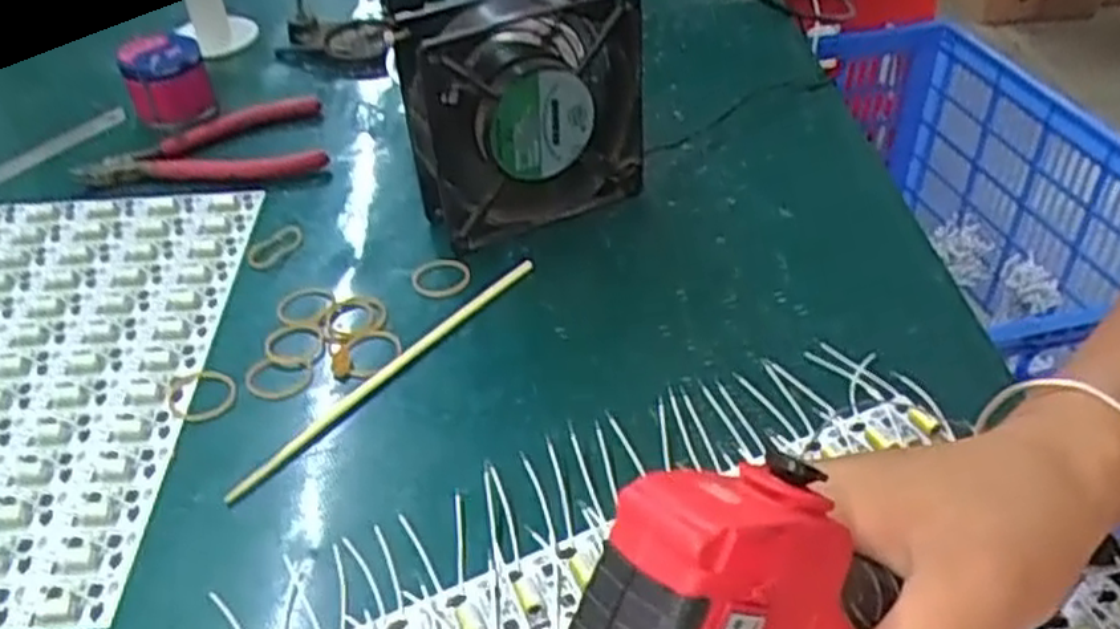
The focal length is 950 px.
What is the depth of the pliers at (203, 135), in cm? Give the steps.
Edges: (74, 172), (321, 105)
Real size parallel to the image plane ≈ 16.2 cm
Size in the image = sqrt((321 - 74)^2 + (172 - 105)^2) = 256 px
Depth = focal length * real size / size in the image = 950 * 16.2 / 256 = 60.1 cm
